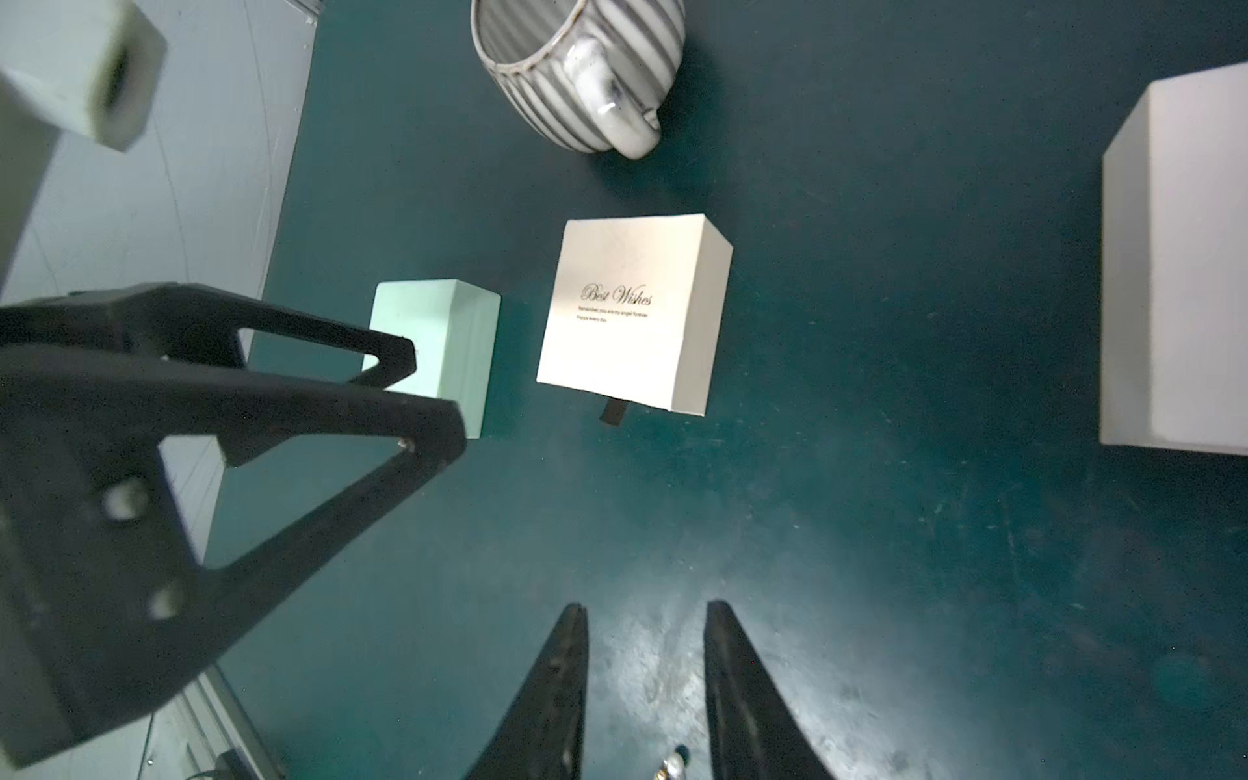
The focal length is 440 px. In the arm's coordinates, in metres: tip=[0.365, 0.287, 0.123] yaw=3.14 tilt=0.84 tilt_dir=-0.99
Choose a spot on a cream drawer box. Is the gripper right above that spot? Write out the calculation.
Cream drawer box: pixel (635, 316)
Where the gripper would land: (777, 561)
Offset right in the image ≈ -0.045 m
Offset up in the image ≈ 0.099 m
Image right, in the arm's axes = (cos(yaw), sin(yaw)) = (cos(3.14), sin(3.14)) = (-1.000, 0.002)
Image up, in the arm's axes = (-sin(yaw), cos(yaw)) = (-0.002, -1.000)
Move = offset right · image right + offset up · image up = -0.045 · (-1.000, 0.002) + 0.099 · (-0.002, -1.000) = (0.045, -0.099) m
Goal = tip + move = (0.365, 0.287) + (0.045, -0.099) = (0.410, 0.188) m
Distance to move = √(0.045² + (-0.099)²) = 0.109 m
Lined up (within 0.02 m)? 0.109 ≥ 0.02, so no
